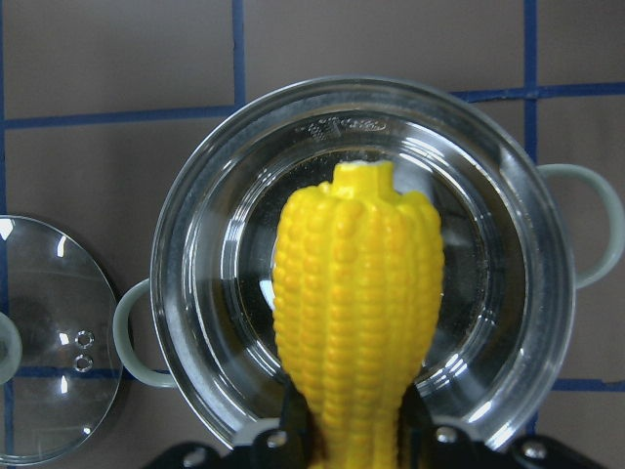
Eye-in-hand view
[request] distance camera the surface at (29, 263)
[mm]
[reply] It's roughly 425 millimeters from the lens.
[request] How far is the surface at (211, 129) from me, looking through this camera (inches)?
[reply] The depth is 15.8 inches.
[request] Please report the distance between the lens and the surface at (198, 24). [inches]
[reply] 15.7 inches from the camera.
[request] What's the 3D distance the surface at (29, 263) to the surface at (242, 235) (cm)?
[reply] About 22.8 centimeters, straight-line.
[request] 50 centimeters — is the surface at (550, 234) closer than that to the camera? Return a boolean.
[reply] True
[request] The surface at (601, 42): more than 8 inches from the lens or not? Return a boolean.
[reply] True
